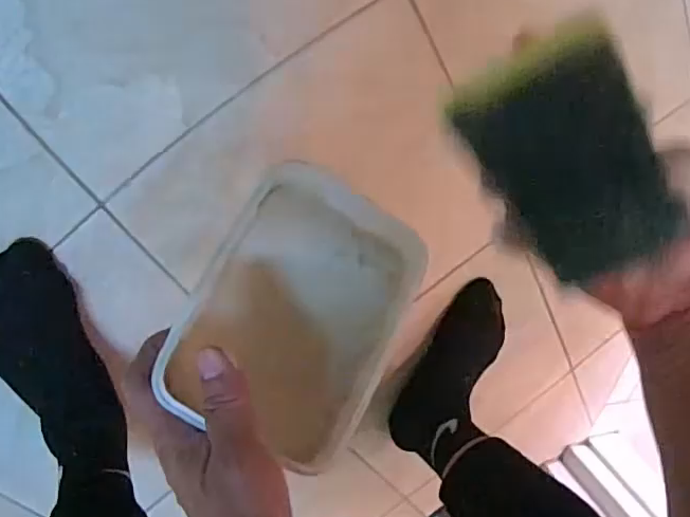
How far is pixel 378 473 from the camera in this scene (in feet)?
2.823

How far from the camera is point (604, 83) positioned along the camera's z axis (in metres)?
0.213

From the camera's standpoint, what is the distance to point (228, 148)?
55.7 centimetres

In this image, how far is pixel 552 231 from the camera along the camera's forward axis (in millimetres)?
259

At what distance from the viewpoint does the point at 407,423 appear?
2.539 ft

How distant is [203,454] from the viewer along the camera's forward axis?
10.21 inches

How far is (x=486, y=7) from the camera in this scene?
0.578m

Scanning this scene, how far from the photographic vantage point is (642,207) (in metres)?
0.245
